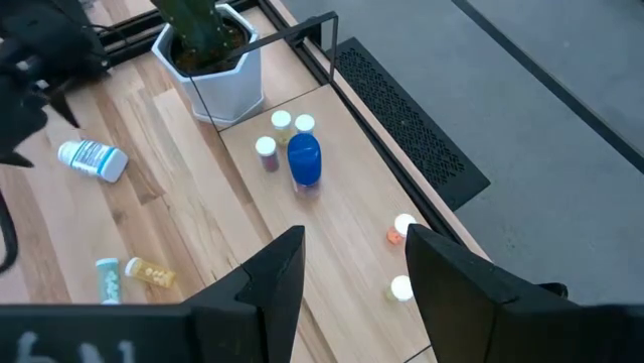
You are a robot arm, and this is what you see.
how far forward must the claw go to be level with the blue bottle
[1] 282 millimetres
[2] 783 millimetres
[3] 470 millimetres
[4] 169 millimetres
1
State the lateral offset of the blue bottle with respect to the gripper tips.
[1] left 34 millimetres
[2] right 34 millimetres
1
